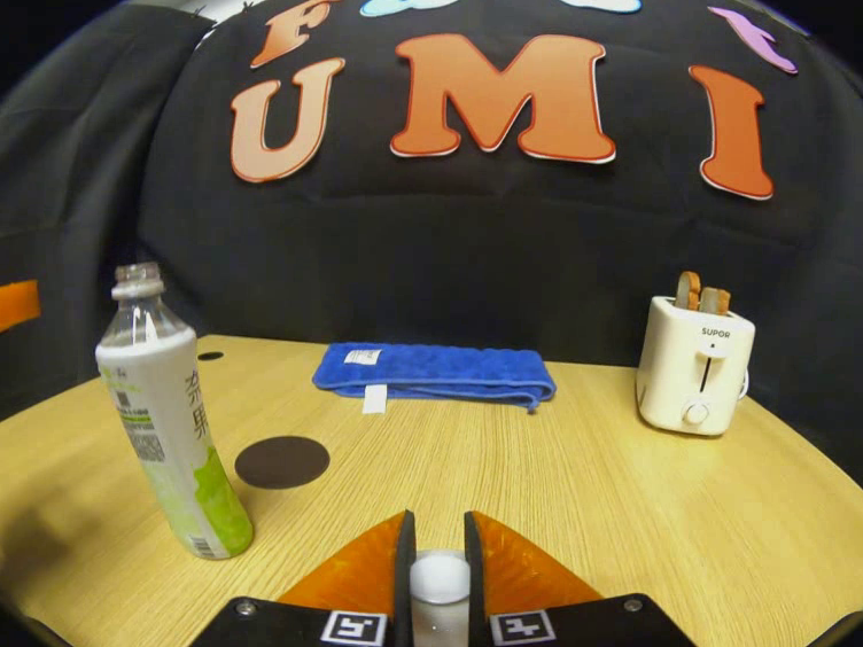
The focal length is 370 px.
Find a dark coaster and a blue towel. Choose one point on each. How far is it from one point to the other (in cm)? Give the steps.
Dark coaster: at (286, 459), depth ≈ 33.6 cm
Blue towel: at (500, 376), depth ≈ 52.3 cm
Offset across the image ≈ 25.9 cm
Depth offset = 52.3 - 33.6 = 18.7 cm
Total distance = √(offset across the image² + depth offset²) = √(25.9² + 18.7²) = 31.9 cm
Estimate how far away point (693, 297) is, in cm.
40.3
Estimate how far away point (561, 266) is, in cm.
56.9
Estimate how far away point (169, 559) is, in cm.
17.4
